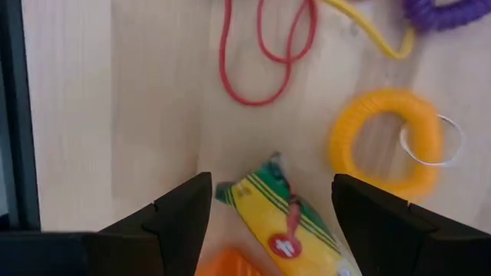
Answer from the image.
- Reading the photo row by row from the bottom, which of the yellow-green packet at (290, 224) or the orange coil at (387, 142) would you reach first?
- the yellow-green packet
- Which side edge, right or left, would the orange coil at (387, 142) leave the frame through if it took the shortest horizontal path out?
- right
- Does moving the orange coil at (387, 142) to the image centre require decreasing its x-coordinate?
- yes
